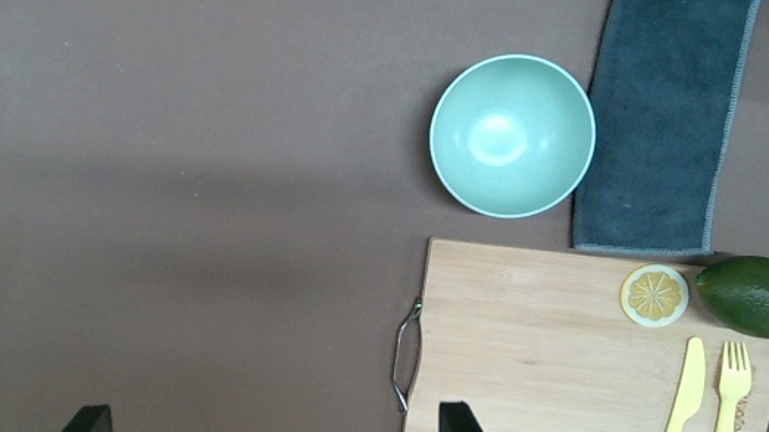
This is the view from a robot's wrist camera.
Prompt: Determine the physical width of the slice near (653, 296).
A) 0.8 cm
B) 1.6 cm
C) 6.0 cm
D) 3.1 cm
Response: C)

